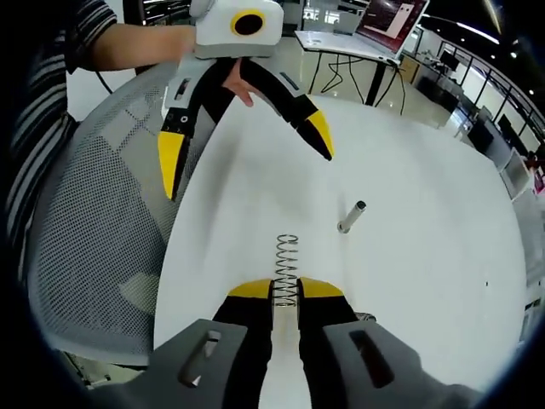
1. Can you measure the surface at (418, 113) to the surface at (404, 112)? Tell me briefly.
My estimate is 49cm.
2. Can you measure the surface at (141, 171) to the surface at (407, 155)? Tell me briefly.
My estimate is 48cm.
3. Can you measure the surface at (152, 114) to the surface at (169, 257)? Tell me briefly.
My estimate is 21cm.
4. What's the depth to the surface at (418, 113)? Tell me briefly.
It's about 204cm away.
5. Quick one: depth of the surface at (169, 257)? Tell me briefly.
Close to 19cm.
